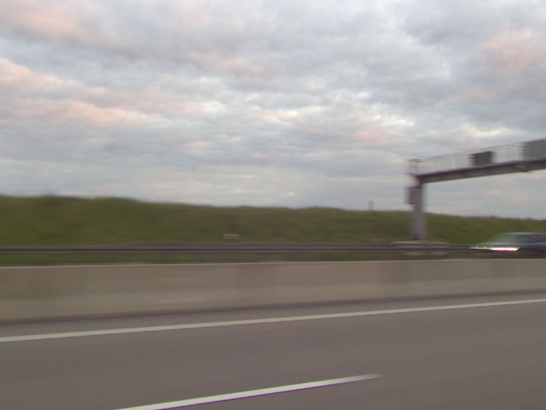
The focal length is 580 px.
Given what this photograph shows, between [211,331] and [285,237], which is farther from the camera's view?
[285,237]

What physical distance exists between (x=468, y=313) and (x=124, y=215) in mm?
26397

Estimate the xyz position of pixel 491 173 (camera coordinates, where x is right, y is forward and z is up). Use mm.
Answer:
(13818, 36633, 1853)

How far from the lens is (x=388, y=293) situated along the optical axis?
40.4 ft

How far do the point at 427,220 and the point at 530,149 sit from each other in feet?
41.4

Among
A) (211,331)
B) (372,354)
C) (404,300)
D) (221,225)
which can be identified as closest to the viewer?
(372,354)

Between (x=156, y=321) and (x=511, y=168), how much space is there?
3129cm

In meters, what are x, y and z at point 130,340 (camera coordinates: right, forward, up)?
(-1.86, 7.58, -1.71)

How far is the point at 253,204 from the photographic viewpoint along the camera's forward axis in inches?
1750

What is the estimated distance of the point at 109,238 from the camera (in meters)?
31.5

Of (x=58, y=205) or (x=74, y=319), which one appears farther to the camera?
(x=58, y=205)

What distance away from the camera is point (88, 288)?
9.35 m

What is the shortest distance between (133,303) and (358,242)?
31.5 m

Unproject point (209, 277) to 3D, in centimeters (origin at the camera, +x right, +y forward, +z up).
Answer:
(-114, 1046, -126)

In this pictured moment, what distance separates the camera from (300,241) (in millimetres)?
37644

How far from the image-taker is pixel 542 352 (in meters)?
7.18

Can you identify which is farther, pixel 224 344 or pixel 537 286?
pixel 537 286

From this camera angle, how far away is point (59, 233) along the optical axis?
30.7 metres

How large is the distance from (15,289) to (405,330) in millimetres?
5962

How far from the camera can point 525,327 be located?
30.0 ft

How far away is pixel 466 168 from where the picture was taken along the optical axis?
125 feet

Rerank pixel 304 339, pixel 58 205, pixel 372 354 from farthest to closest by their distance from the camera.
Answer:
pixel 58 205
pixel 304 339
pixel 372 354

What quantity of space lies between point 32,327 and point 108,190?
3049 cm
